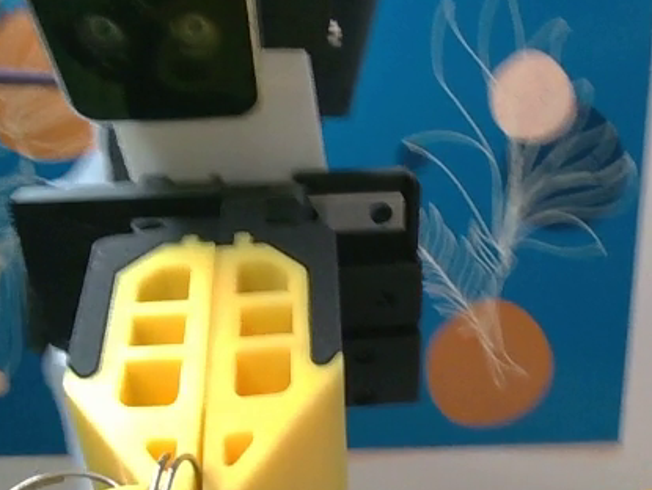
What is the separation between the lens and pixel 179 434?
0.335 feet

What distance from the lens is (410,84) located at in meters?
0.71

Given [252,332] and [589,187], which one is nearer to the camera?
[252,332]

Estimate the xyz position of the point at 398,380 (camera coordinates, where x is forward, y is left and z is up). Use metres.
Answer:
(0.172, -0.021, -0.039)

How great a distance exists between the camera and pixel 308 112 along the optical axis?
0.505 feet

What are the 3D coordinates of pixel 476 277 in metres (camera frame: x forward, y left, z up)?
(0.732, -0.182, -0.039)

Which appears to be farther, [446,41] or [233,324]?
[446,41]

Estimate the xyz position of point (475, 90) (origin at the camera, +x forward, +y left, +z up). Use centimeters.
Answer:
(72.1, -17.4, 18.0)

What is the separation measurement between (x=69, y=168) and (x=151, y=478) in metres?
0.67

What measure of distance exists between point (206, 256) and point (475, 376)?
66.0 centimetres

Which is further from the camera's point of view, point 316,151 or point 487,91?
point 487,91

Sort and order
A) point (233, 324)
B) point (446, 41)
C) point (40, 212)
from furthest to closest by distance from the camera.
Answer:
point (446, 41)
point (40, 212)
point (233, 324)

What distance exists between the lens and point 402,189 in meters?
0.17

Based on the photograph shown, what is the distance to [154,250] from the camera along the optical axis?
0.447 feet

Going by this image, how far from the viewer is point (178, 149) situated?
16.0 centimetres

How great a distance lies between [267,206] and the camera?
0.15m

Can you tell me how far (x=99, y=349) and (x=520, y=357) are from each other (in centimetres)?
69.8

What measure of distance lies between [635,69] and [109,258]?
0.76 metres

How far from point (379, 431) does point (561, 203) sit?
14.03 inches

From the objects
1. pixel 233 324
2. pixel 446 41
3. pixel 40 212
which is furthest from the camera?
pixel 446 41

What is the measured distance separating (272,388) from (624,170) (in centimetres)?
73.8

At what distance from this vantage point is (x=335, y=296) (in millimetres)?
125

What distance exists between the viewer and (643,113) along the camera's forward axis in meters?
0.73
